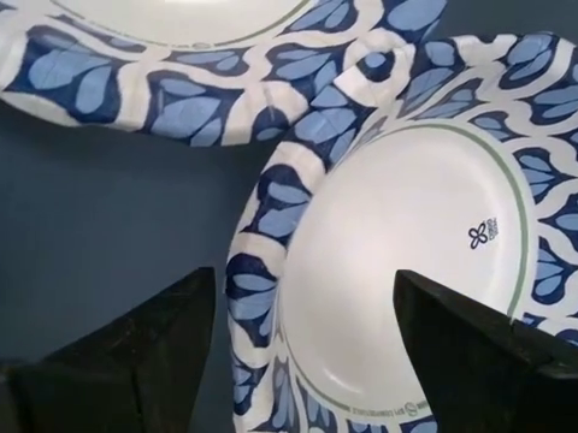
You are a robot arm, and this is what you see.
**What planar move lines the claw up with the blue-patterned bowl @ <219, 94>, no forward motion? Reply in plain English.**
Adjust 0.023 m left and 0.051 m up.

